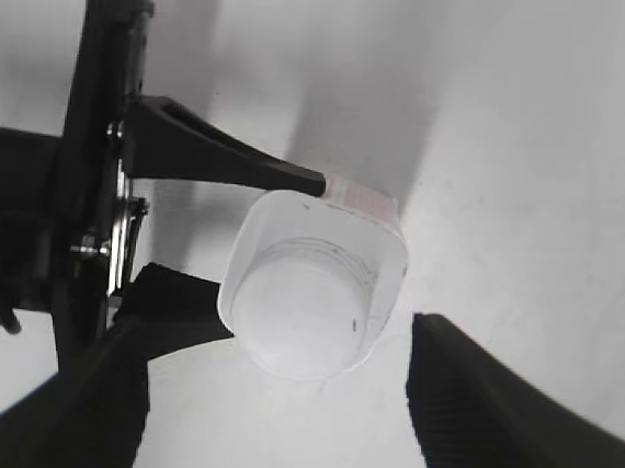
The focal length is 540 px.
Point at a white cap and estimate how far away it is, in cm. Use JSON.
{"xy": [311, 284], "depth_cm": 15.0}
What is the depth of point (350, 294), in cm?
14.8
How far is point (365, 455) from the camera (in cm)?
30.4
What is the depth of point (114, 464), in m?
0.100
